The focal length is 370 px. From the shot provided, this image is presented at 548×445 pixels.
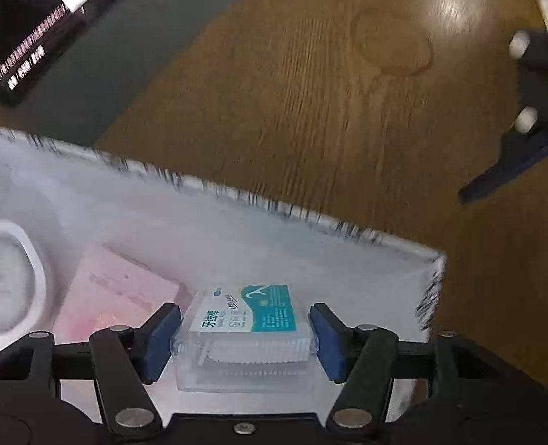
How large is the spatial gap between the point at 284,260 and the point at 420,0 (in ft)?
0.93

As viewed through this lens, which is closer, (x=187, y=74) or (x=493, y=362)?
(x=493, y=362)

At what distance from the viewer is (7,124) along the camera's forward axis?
25.4 centimetres

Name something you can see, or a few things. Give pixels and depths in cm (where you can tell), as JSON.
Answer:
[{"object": "pink box", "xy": [121, 290], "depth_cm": 20.6}, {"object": "open floral storage box", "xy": [285, 203]}, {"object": "clear floss-pick box", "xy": [243, 315]}, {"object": "white bowl", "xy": [1, 285], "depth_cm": 19.3}]

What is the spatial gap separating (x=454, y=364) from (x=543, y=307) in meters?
0.23

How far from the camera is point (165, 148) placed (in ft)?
0.82

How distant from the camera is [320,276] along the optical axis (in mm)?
226

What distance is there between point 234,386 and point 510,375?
0.09m

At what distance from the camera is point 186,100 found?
25.9 centimetres

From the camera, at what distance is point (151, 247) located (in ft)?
0.75

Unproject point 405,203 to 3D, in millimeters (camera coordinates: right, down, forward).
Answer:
(90, -13, 244)

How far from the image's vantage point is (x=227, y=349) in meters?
0.12

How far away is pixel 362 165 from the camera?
9.81 inches

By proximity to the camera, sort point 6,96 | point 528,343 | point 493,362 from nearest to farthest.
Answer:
1. point 493,362
2. point 528,343
3. point 6,96

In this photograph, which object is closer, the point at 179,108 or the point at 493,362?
the point at 493,362

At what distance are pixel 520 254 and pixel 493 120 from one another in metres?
0.11

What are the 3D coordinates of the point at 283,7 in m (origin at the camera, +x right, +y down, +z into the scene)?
(0.012, -0.185, 0.284)

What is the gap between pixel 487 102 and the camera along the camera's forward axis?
0.877 ft
